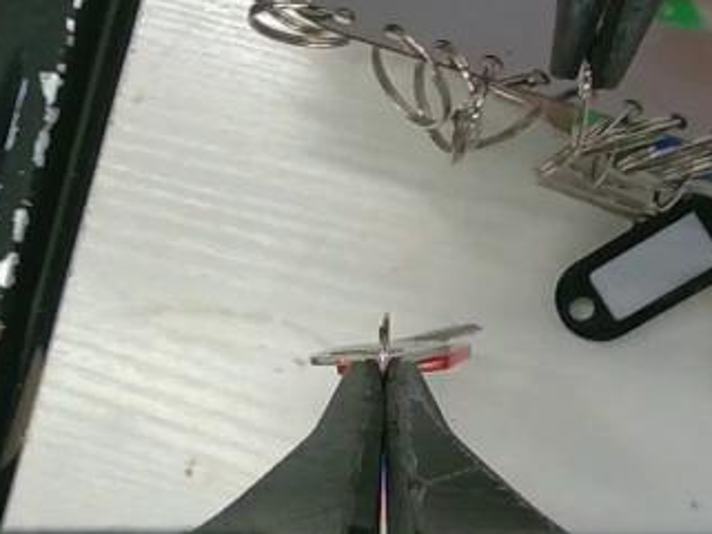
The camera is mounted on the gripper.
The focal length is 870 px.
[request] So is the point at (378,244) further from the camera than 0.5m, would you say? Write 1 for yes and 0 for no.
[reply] 0
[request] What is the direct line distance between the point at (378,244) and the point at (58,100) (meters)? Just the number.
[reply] 0.091
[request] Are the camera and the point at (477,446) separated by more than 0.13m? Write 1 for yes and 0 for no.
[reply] 1
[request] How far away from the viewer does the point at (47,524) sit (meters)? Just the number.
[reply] 0.229
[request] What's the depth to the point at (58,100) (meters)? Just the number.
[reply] 0.229
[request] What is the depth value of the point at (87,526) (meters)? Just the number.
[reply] 0.228
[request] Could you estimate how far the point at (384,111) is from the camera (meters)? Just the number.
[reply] 0.224
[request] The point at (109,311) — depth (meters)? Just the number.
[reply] 0.229
